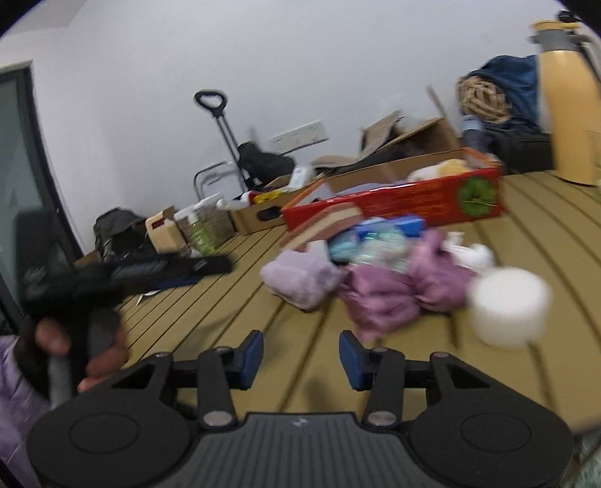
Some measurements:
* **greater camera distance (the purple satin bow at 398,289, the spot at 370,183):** The spot at 370,183
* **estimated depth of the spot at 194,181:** 1355 millimeters
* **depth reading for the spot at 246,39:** 908 millimeters
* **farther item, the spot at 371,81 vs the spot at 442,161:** The spot at 371,81
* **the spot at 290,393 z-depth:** 191 millimeters
